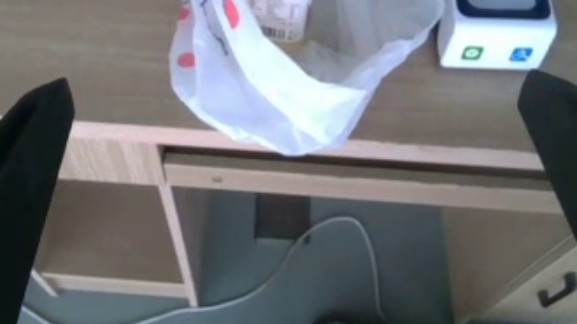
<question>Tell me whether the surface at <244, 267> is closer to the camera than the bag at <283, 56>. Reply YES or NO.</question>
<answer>NO</answer>
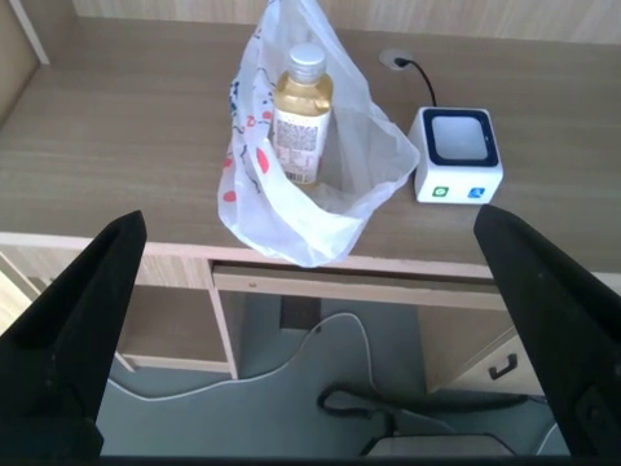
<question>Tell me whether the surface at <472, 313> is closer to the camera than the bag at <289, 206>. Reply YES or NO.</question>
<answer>NO</answer>
